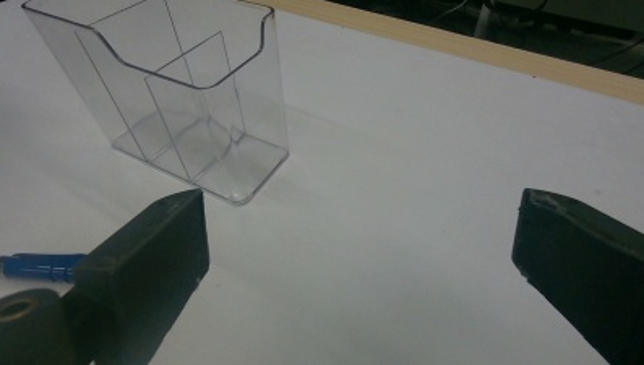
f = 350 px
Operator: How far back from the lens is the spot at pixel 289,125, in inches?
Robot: 11.0 in
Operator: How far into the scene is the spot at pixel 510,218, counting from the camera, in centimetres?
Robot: 21.3 cm
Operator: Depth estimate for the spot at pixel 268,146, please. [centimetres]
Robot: 22.6 cm
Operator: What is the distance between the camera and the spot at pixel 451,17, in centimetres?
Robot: 149.7 cm
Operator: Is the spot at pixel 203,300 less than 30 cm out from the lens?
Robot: Yes
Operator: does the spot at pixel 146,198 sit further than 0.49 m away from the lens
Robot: No
